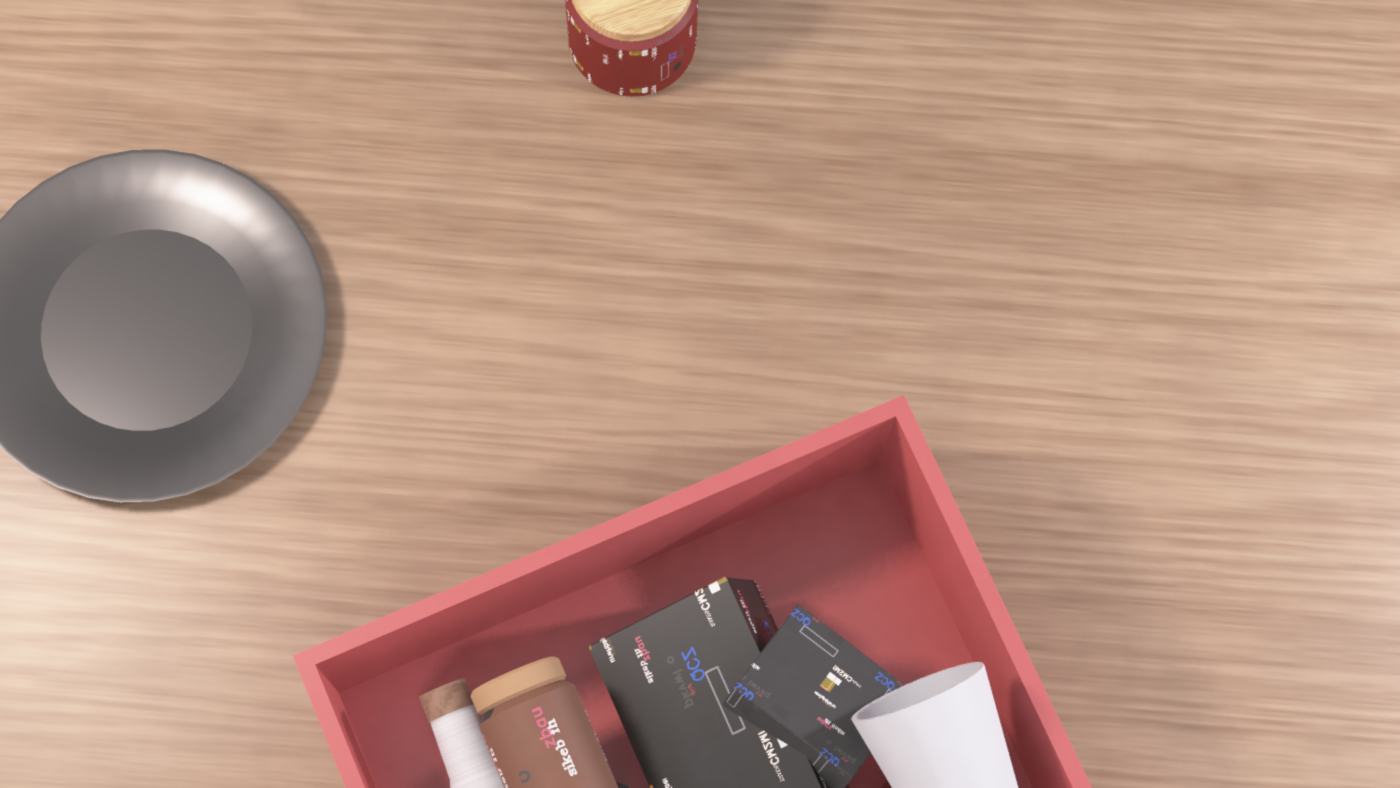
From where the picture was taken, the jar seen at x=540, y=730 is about 1.4 m away.
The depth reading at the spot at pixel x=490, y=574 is 1.5 m.
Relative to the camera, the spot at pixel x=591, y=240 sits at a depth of 1.7 m.
